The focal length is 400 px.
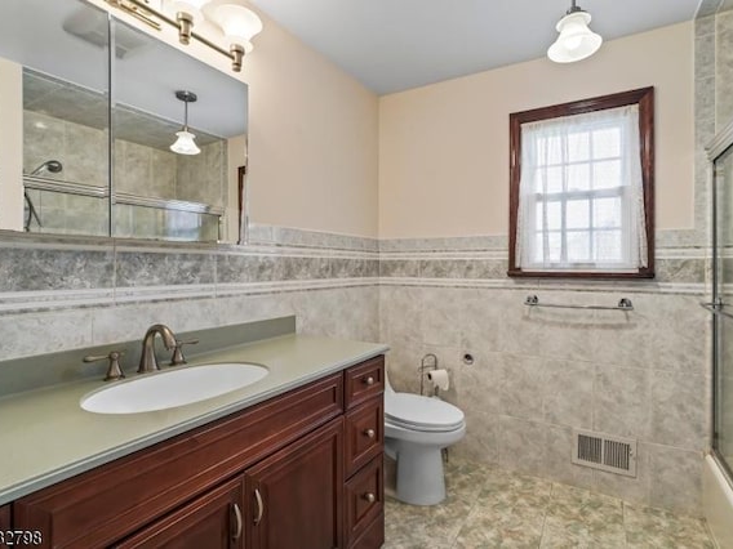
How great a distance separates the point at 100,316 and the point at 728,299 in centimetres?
257

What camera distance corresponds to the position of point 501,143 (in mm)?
2402

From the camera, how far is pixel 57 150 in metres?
1.23

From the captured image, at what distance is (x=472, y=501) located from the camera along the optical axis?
6.90 ft

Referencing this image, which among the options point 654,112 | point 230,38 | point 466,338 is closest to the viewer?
point 230,38

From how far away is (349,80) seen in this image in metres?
2.54

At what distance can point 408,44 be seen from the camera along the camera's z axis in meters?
2.18

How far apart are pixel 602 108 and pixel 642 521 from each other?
6.95 feet

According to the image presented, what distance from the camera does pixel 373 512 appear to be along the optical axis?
1702 mm

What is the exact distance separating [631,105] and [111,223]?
2.43m

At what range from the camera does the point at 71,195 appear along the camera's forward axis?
1261mm

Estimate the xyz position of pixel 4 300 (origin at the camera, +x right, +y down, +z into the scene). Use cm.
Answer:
(-99, 7, 115)

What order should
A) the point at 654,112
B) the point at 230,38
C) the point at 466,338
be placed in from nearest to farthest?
1. the point at 230,38
2. the point at 654,112
3. the point at 466,338

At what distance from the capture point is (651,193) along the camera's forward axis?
6.52 ft

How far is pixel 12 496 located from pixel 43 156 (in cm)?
94

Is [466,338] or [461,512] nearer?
[461,512]

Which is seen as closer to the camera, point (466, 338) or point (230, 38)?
point (230, 38)

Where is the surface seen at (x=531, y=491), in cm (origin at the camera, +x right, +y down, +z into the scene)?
(91, 120, 218)

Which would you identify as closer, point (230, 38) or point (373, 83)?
point (230, 38)

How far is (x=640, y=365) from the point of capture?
2.04 meters

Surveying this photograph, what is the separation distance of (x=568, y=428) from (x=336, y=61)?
8.26 feet

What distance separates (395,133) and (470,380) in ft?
5.74

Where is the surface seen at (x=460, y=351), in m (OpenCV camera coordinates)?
(0.61, 0.49, 2.56)
